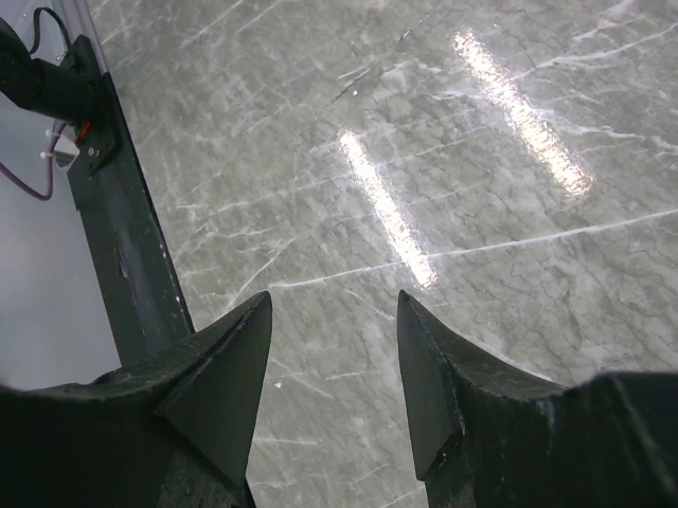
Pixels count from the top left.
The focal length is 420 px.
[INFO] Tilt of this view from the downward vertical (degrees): 33
